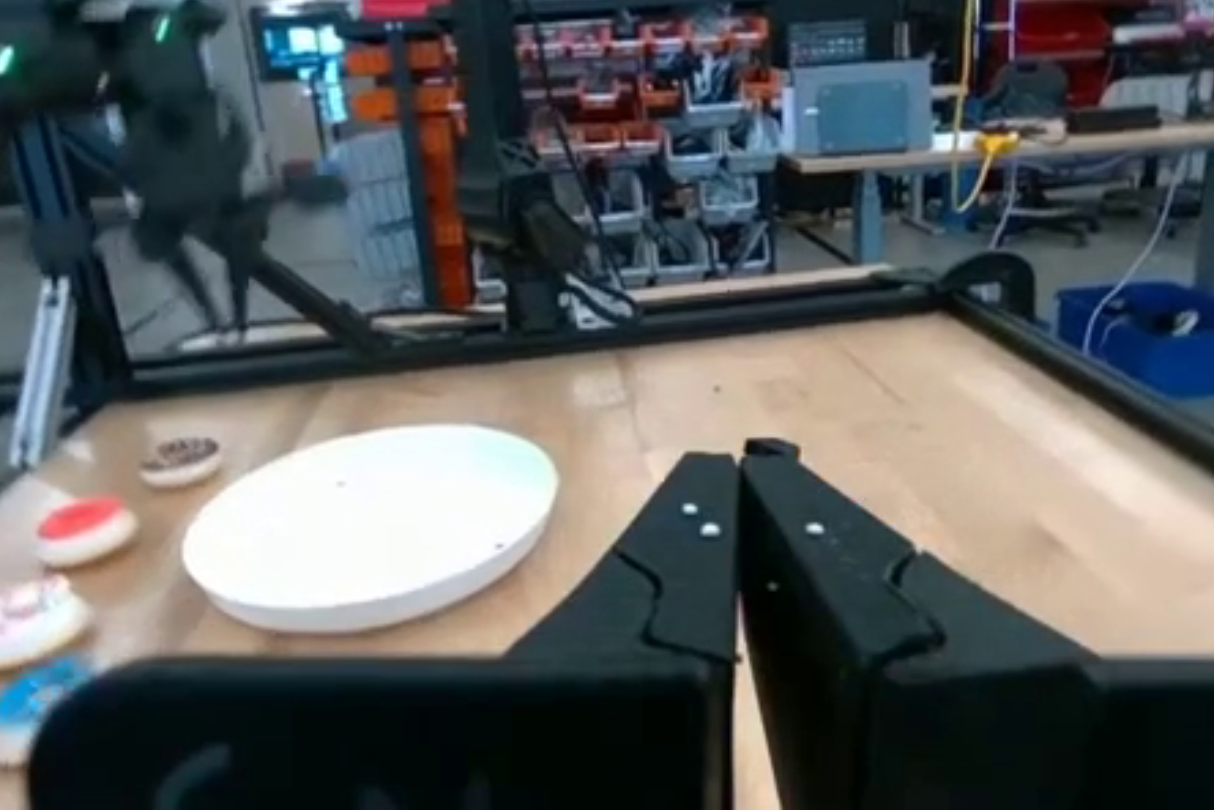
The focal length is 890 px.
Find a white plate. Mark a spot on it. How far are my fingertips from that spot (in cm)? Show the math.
Where the fingertips would meet: at (731, 470), depth ≈ 10.9 cm
White plate: at (359, 534), depth ≈ 47.9 cm
Ahead = object depth - fingertip depth = 47.9 - 10.9 = 37.0 cm
Right of the fingertips ≈ -16.6 cm
Down from the fingertips ≈ 9.8 cm
Distance = √(ahead² + right² + down²) = √(37.0² + (-16.6)² + 9.8²) = 41.7 cm
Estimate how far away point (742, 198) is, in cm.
213.4
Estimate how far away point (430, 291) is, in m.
2.338
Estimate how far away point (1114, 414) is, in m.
0.558
